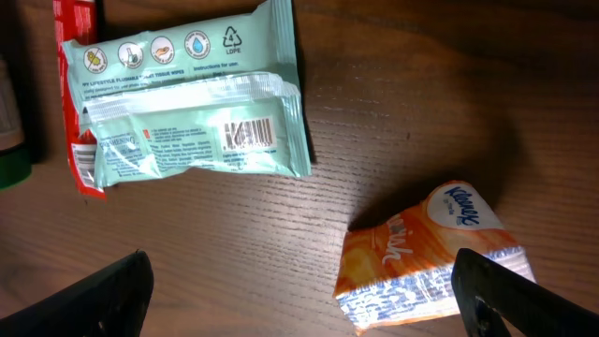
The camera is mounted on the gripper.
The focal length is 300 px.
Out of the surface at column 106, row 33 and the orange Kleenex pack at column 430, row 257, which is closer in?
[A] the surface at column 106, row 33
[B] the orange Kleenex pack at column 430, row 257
B

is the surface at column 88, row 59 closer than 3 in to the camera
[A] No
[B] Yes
A

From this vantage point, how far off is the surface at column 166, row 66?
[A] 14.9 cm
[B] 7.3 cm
A

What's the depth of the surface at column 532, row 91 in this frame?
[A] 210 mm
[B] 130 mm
B

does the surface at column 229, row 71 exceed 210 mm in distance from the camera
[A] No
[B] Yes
A

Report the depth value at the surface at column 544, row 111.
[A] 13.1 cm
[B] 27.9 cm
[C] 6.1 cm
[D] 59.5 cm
A

